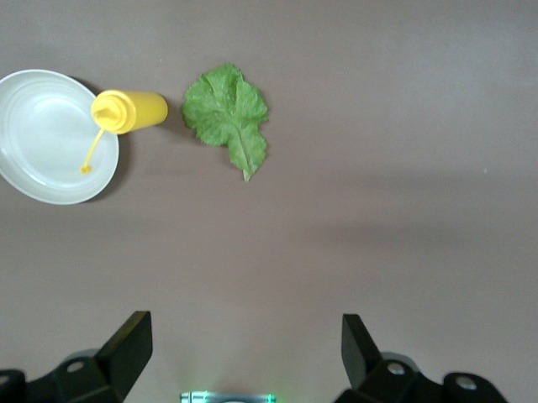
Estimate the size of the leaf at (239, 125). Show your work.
Physical size ≈ 14.3 cm
Edge pixels: (196, 82), (265, 151)
Apparent size = √((265 - 196)² + (151 - 82)²) = 98 px
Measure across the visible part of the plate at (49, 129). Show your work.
Physical size ≈ 19.6 cm
Edge pixels: (59, 73), (59, 204)
Apparent size = 204 - 73 = 131 px
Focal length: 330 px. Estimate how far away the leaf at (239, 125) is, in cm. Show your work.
Distance from the camera = focal length · physical size / apparent size = 330 · 14.3 / 98 = 48.2 cm
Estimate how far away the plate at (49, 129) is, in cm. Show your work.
Distance from the camera = focal length · physical size / apparent size = 330 · 19.6 / 131 = 49.4 cm
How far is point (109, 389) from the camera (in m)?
0.094
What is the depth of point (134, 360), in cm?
13.1
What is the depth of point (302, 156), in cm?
51.5
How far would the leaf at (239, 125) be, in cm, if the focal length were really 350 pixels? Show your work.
Distance from the camera = focal length · physical size / apparent size = 350 · 14.3 / 98 = 51.1 cm
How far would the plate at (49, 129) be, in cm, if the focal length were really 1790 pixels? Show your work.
Distance from the camera = focal length · physical size / apparent size = 1790 · 19.6 / 131 = 267.8 cm
